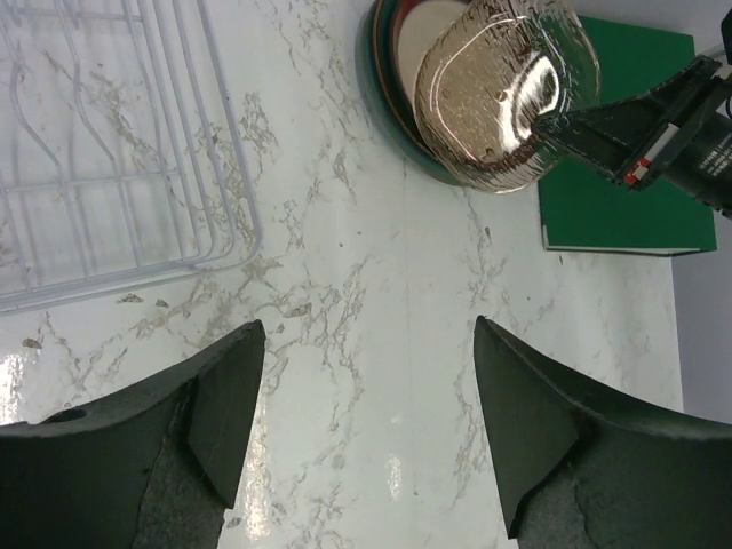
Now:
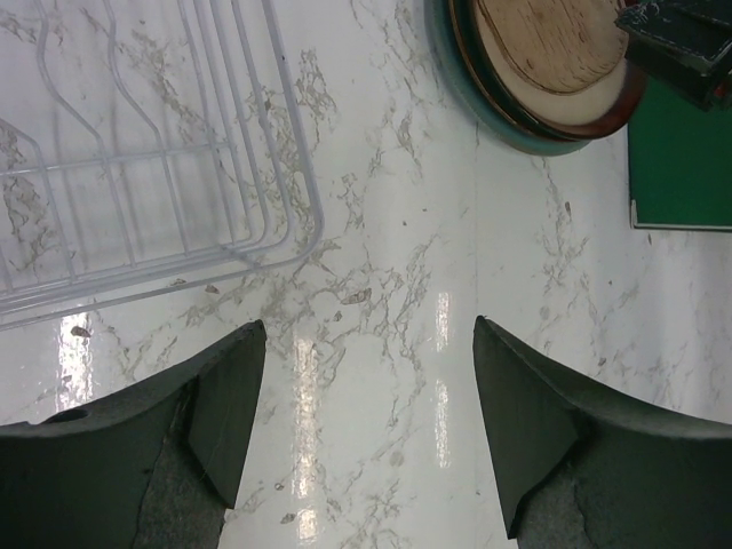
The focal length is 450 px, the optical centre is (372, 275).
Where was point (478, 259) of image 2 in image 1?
[409, 276]
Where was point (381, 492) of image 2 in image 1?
[324, 494]
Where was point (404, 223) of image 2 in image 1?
[340, 244]
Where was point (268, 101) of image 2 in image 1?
[215, 135]
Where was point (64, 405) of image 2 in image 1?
[15, 413]
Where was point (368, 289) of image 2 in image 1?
[309, 304]
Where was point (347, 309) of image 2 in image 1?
[289, 322]
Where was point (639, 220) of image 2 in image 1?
[551, 243]
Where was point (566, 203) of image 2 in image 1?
[486, 228]
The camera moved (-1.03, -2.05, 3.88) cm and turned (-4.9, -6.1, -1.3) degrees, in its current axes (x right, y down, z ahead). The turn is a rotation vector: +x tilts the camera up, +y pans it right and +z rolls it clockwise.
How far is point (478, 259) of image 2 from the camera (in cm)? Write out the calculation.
Same point in image 1: (409, 276)
Lens distortion: small
With the camera's turn undone = (409, 276) rotated by (4.9, 6.1, 1.3) degrees = (458, 239)
Shift in x = 458 - 478 = -20 px
Pixels from centre = 458 - 372 = 86 px
Depth = (focal length * move right - pixels from centre * move ahead) / shift = (450 * (-1.03) - 86 * 3.88) / (-20) = (-463.5 - 333.68) / (-20) = -797.18 / (-20) = 39.9 cm
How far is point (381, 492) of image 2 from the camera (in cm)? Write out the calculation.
Same point in image 1: (324, 494)
Lens distortion: small
With the camera's turn undone = (324, 494) rotated by (4.9, 6.1, 1.3) degrees = (369, 446)
Shift in y = 446 - 492 = -46 px
Pixels from centre = 446 - 275 = 171 px
Depth = (focal length * move down - pixels from centre * move ahead) / shift = (450 * (-2.05) - 171 * 3.88) / (-46) = (-922.5 - 663.48) / (-46) = -1585.98 / (-46) = 34.5 cm
